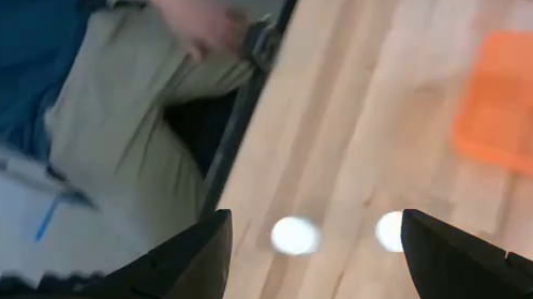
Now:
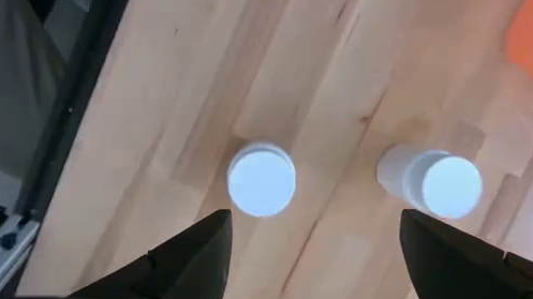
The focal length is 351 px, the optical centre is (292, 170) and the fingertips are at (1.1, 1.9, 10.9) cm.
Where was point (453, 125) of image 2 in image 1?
[429, 201]
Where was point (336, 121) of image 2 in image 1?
[348, 207]
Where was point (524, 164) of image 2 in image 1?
[493, 223]
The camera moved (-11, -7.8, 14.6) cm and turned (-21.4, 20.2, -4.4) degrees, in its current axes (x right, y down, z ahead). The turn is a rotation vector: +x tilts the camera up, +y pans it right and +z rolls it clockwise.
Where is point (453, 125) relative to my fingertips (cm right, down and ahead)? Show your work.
In image 1: (429, 201)
Lens distortion: small
Without the rotation = (429, 201) rotated by (21.4, -20.2, 4.4) degrees = (302, 74)
Disparity in x = 302 - 453 = -151 px
Pixels from centre = 302 - 292 = 10 px
Depth = (focal length × move right - pixels from centre × move ahead) / disparity = (351 × (-11) - 10 × 14.6) / (-151) = (-3861 - 146) / (-151) = -4007 / (-151) = 26.5 cm
Right of the camera = (x - centre x) × depth / focal length = (453 - 292) × 26.5 / 351 = 12.2 cm
Down from the camera = (y - centre y) × depth / focal length = (125 - 170) × 26.5 / 351 = -3.4 cm
Offset = (right, down, depth) - fingertips = (12.2, -3.4, 26.5) - (1.1, 1.9, 10.9) = (11.1, -5.3, 15.6) cm
Between the fingers? no
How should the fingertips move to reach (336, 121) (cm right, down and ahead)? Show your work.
In image 1: (348, 207)
Lens distortion: small
Without the rotation = (348, 207) rotated by (21.4, -20.2, 4.4) degrees = (223, 71)
Disparity in x = 223 - 336 = -113 px
Pixels from centre = 223 - 292 = -69 px
Depth = (focal length × move right - pixels from centre × move ahead) / disparity = (351 × (-11) - (-69) × 14.6) / (-113) = (-3861 - (-1007.4)) / (-113) = -2853.6 / (-113) = 25.3 cm
Right of the camera = (x - centre x) × depth / focal length = (336 - 292) × 25.3 / 351 = 3.2 cm
Down from the camera = (y - centre y) × depth / focal length = (121 - 170) × 25.3 / 351 = -3.5 cm
Offset = (right, down, depth) - fingertips = (3.2, -3.5, 25.3) - (1.1, 1.9, 10.9) = (2.1, -5.4, 14.4) cm
Between the fingers? no
